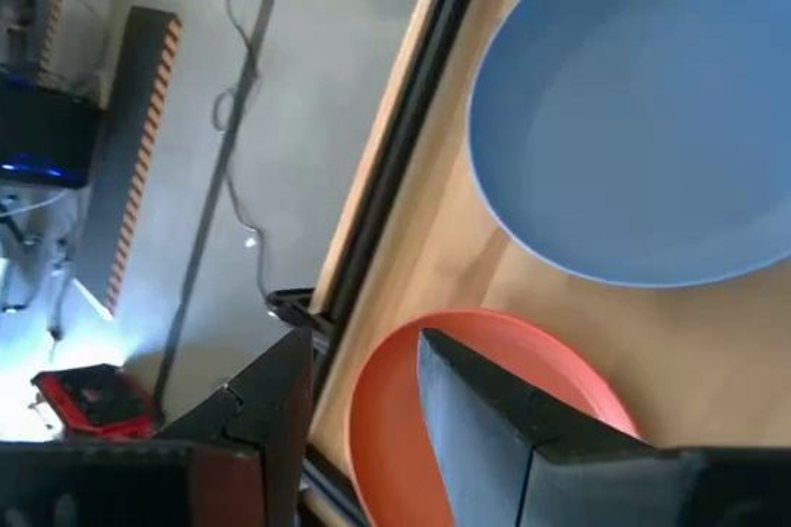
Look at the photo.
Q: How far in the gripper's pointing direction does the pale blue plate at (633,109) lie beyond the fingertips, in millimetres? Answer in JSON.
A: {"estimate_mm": 190}
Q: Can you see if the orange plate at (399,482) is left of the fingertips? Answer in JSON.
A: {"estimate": false}
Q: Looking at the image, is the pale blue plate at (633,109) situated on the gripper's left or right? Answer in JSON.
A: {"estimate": "right"}
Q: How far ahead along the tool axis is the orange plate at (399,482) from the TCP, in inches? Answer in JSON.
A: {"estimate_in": 7.2}
